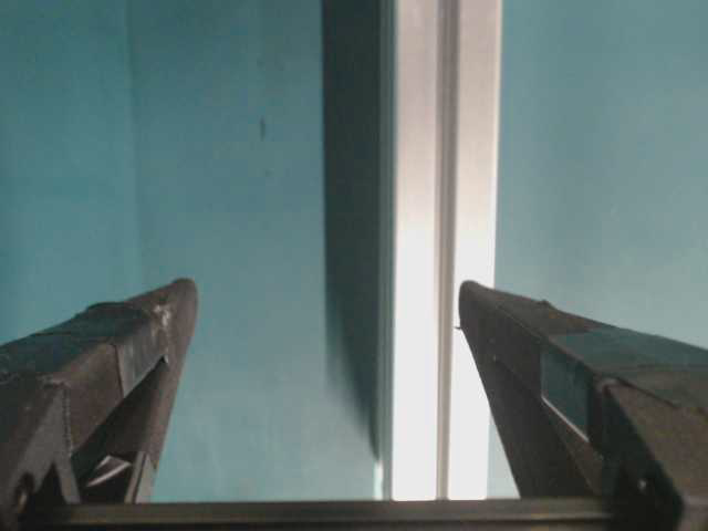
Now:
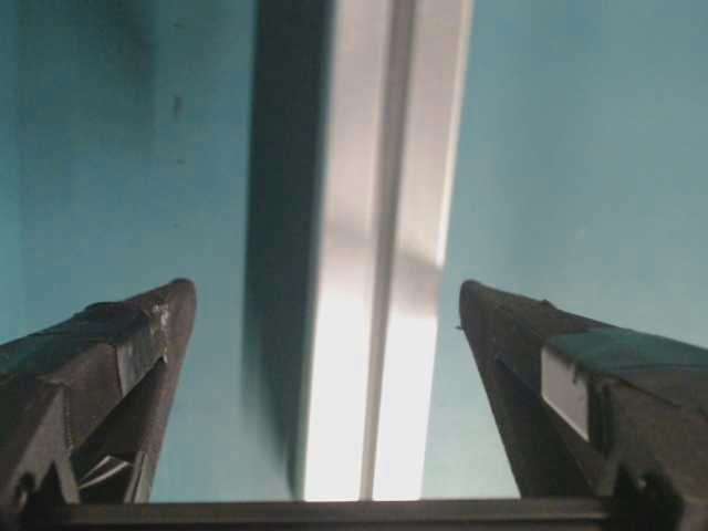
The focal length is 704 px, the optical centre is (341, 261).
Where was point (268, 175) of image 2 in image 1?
[340, 181]
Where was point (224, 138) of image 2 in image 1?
[302, 152]
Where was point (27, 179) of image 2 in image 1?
[141, 194]
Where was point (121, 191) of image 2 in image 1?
[218, 201]
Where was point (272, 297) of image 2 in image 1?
[347, 285]
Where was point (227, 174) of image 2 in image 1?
[306, 182]
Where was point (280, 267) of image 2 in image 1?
[353, 259]
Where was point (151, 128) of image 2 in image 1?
[241, 147]
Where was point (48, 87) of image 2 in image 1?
[156, 118]
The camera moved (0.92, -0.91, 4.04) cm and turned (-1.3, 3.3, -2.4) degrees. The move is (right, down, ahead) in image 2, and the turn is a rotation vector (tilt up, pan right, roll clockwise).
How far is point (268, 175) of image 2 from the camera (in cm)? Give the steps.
In image 1: (340, 181)
Lens distortion: small
Corrected for the turn = (340, 181) rotated by (1.3, -3.3, 2.4) degrees = (303, 164)
Disparity in x = 303 - 268 = 35 px
Pixels from centre = 303 - 341 = -38 px
Depth = (focal length × move right - pixels from centre × move ahead) / disparity = (704 × 0.92 - (-38) × 4.04) / 35 = (647.68 - (-153.52)) / 35 = 801.2 / 35 = 22.9 cm
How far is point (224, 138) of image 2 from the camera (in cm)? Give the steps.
In image 1: (302, 152)
Lens distortion: small
Corrected for the turn = (302, 152) rotated by (1.3, -3.3, 2.4) degrees = (266, 133)
Disparity in x = 266 - 224 = 42 px
Pixels from centre = 266 - 341 = -75 px
Depth = (focal length × move right - pixels from centre × move ahead) / disparity = (704 × 0.92 - (-75) × 4.04) / 42 = (647.68 - (-303)) / 42 = 950.68 / 42 = 22.6 cm
